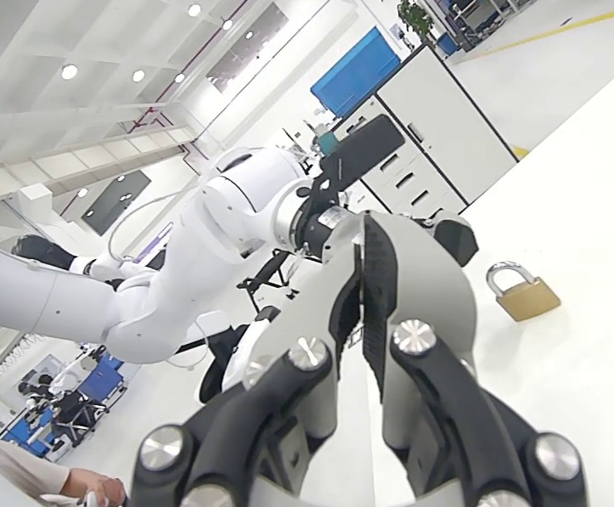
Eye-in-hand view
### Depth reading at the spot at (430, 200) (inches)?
About 85.5 in from the camera.

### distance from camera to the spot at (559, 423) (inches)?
Depth: 10.5 in.

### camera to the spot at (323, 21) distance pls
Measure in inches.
Roughly 264.6 in from the viewpoint.

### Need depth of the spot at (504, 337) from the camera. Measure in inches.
Approximately 14.5 in.

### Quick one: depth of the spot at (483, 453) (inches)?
The spot at (483, 453) sits about 2.8 in away.

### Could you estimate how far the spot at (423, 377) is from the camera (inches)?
3.4 in or so.

